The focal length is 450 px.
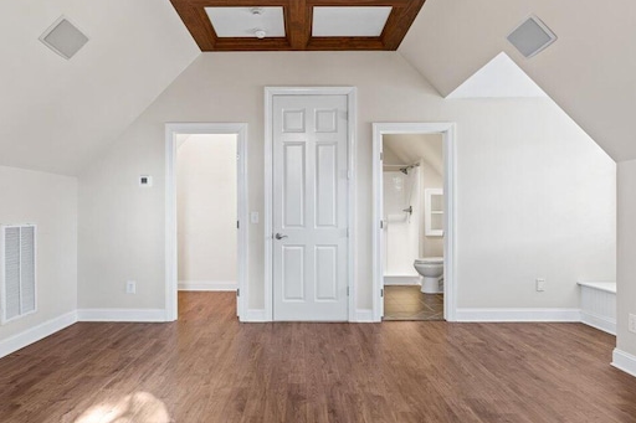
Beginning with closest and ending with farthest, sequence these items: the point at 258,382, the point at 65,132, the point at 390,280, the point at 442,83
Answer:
1. the point at 258,382
2. the point at 65,132
3. the point at 442,83
4. the point at 390,280

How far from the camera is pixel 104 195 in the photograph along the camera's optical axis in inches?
185

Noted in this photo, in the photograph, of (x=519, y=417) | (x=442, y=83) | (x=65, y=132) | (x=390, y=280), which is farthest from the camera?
(x=390, y=280)

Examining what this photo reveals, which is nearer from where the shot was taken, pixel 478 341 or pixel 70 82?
pixel 70 82

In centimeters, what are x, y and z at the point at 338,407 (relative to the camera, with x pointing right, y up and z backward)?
(12, -116, -267)

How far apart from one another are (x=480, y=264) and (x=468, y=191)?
78 centimetres

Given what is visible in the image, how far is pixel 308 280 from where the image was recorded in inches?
189

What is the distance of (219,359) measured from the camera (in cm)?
353

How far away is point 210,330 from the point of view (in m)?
4.39

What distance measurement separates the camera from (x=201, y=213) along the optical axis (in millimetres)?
6764

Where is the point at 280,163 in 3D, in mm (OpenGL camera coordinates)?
(-407, 517, -4799)

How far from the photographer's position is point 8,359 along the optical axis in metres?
3.44

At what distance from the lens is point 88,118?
4001 millimetres

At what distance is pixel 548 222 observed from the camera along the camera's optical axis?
15.9 ft

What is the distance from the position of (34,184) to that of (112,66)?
1332mm

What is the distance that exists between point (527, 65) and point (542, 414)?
2.36m

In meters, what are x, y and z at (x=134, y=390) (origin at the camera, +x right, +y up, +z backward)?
(-1.20, -1.17, -2.89)

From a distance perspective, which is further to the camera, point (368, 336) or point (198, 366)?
point (368, 336)

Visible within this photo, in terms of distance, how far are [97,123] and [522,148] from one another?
4.29 meters

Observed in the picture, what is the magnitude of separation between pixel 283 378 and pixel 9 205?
8.77ft

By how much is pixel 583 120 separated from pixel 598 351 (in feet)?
6.25

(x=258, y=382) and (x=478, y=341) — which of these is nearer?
(x=258, y=382)

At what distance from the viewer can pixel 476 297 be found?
4.81m
